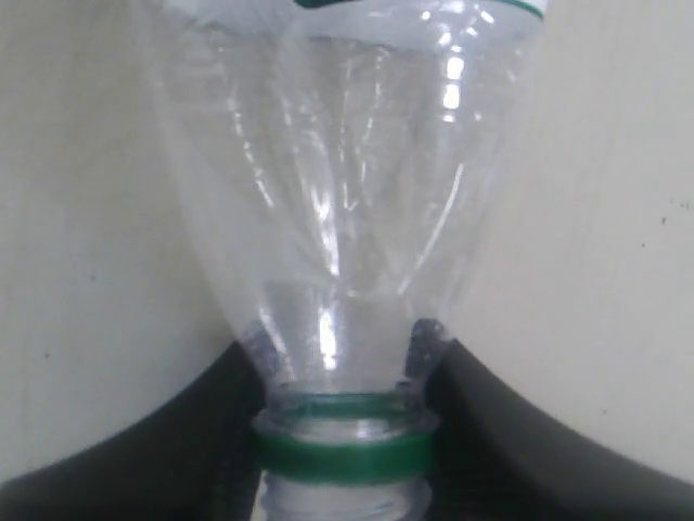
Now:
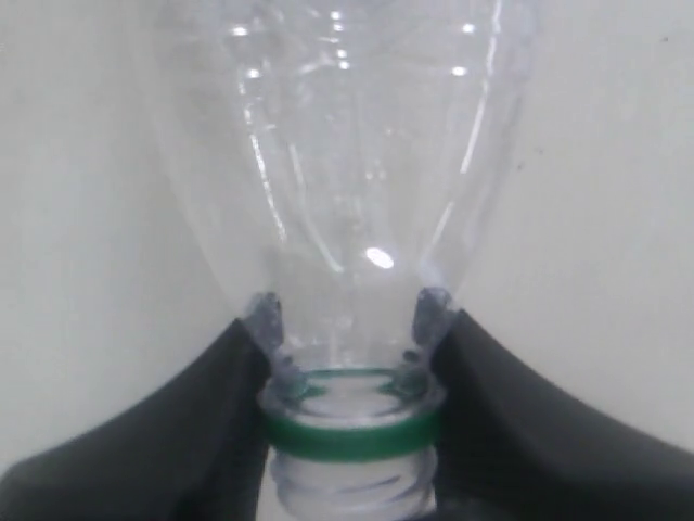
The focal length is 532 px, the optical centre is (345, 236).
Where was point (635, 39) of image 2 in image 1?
out of view
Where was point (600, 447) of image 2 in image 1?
on the gripper
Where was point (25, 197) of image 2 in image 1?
[128, 138]
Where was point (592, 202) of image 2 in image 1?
out of view
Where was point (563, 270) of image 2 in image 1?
out of view
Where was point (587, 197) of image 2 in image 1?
out of view
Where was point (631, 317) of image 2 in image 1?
out of view
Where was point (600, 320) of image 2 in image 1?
out of view
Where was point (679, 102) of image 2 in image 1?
out of view
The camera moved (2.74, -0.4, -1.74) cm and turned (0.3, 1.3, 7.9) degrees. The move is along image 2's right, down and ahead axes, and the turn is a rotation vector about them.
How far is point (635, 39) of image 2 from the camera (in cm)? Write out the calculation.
Same point in image 1: out of view, so can't triangulate
Depth by eye ~ 15.6 cm
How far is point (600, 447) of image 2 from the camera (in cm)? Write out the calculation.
Same point in image 1: it moves with the camera, so can't triangulate
Depth by eye ~ 6.8 cm
